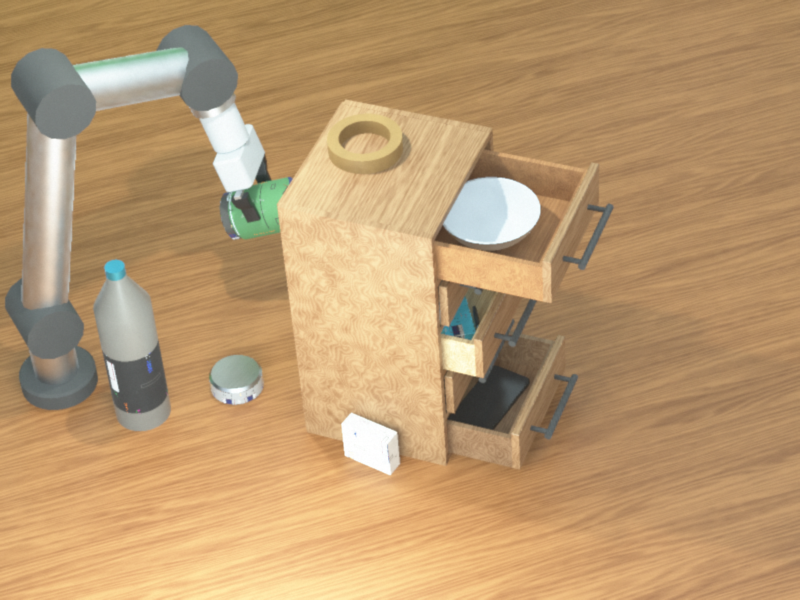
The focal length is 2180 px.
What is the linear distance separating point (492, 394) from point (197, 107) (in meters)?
0.64

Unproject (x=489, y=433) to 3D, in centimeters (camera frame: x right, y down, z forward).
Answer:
(13.5, 20.1, 328.1)

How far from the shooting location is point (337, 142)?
315.2 centimetres

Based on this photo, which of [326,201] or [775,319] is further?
[775,319]

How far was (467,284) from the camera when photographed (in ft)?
10.12

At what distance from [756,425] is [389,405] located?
57.1 cm

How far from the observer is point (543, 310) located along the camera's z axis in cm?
357.8

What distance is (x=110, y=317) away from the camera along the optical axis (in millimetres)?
3273

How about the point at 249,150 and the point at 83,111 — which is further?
the point at 249,150

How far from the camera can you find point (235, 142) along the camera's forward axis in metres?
3.40

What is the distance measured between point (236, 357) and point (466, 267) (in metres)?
0.57

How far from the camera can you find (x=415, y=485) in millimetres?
3314

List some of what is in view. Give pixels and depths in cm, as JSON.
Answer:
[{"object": "bowl", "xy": [492, 214], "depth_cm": 317.9}]

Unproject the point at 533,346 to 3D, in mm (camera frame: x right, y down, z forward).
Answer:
(210, 73, 3432)

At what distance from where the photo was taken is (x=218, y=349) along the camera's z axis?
11.668 feet

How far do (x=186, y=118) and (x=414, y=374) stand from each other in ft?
3.25

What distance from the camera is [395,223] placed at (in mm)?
3051

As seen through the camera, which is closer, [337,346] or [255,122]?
[337,346]
